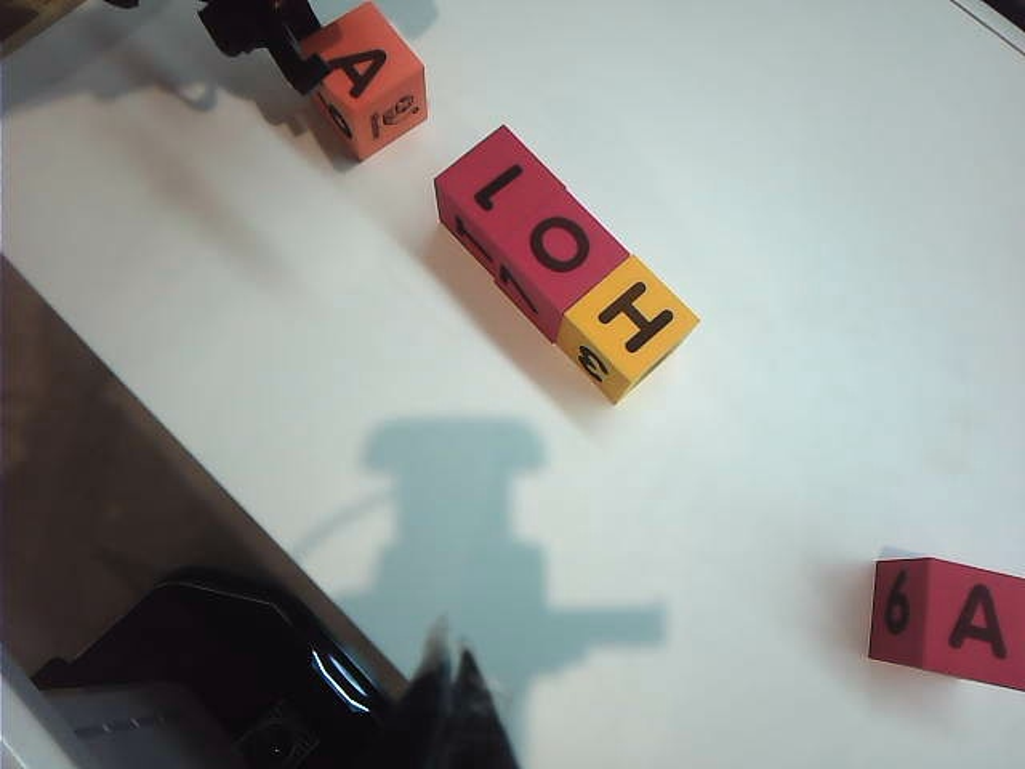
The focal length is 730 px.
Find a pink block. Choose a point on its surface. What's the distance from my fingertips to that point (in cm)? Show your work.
Where the fingertips would meet: at (453, 665), depth ≈ 9.6 cm
Pink block: at (497, 185), depth ≈ 36.5 cm
Ahead = object depth - fingertip depth = 36.5 - 9.6 = 26.9 cm
Right of the fingertips ≈ -0.3 cm
Down from the fingertips ≈ -13.6 cm
Straight-line distance = sqrt(ahead^2 + right^2 + down^2) = sqrt(26.9^2 + (-0.3)^2 + (-13.6)^2) = 30.1 cm
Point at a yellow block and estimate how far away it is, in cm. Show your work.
Pixel: (628, 321)
Opposite edges: (583, 367), (664, 285)
Span in pixels = sqrt((664 - 583)^2 + (367 - 285)^2) = 115 px
Real span ≈ 6.0 cm
Depth = focal length * real span / span in pixels = 730 * 6.0 / 115 = 38.1 cm
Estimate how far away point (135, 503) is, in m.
1.115
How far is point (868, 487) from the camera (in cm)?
40.2
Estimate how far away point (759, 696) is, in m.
0.372
